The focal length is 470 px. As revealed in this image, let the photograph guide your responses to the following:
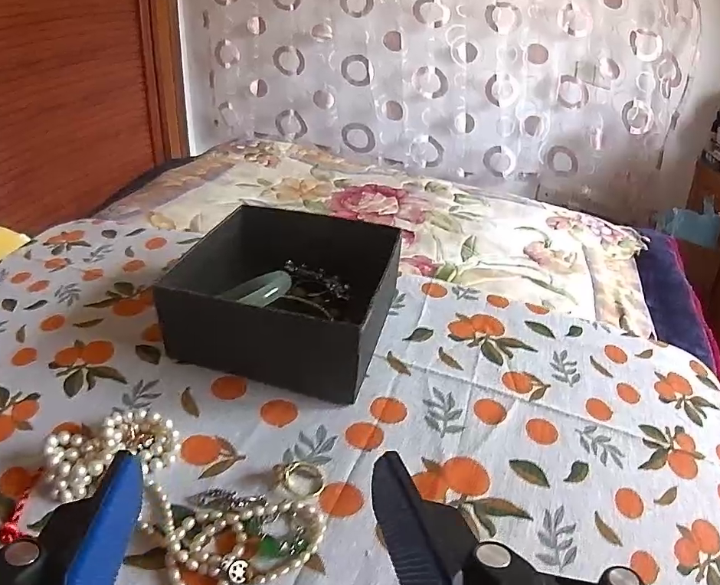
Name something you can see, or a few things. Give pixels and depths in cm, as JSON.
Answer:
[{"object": "circle-patterned curtain", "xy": [436, 20], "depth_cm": 176.3}]

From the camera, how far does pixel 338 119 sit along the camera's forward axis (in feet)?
6.914

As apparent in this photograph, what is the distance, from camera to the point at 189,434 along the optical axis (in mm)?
234

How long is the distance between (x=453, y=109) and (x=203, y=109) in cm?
123.8

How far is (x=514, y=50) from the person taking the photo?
174.4 cm

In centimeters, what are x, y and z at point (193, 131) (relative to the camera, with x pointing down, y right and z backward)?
(-87.2, -83.7, -228.2)

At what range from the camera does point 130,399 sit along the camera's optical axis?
9.87 inches

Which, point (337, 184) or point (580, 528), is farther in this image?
point (337, 184)

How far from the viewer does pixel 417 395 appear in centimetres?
27.6

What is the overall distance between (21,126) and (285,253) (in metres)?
0.878

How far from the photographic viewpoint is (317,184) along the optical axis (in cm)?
130.8

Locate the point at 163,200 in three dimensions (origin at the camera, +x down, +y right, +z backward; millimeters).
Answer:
(-221, -444, -1011)

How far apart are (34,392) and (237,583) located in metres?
0.187

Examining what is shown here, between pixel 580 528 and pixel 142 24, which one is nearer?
pixel 580 528

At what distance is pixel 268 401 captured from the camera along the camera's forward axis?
10.28 inches

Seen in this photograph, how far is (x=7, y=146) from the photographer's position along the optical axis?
779mm

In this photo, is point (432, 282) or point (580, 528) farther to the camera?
point (432, 282)

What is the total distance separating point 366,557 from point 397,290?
0.719ft
